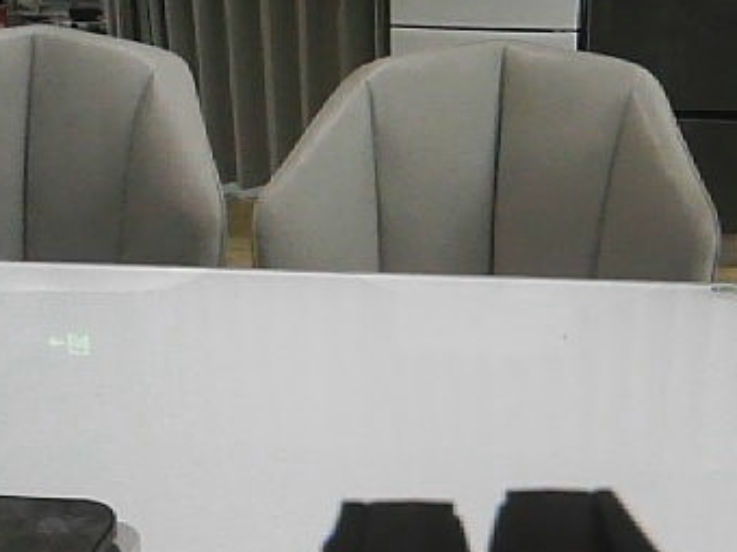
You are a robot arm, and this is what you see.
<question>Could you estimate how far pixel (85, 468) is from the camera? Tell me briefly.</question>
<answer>Depth: 58.3 centimetres.</answer>
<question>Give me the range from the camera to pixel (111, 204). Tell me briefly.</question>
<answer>119.9 centimetres from the camera.</answer>
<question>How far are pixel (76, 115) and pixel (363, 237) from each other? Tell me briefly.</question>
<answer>Approximately 34.8 centimetres.</answer>
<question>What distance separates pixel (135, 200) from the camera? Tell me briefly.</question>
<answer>Roughly 117.3 centimetres from the viewpoint.</answer>
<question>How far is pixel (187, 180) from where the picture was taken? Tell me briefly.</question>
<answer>Depth: 112.2 centimetres.</answer>
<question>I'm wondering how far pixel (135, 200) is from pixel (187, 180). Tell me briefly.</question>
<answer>Close to 8.3 centimetres.</answer>
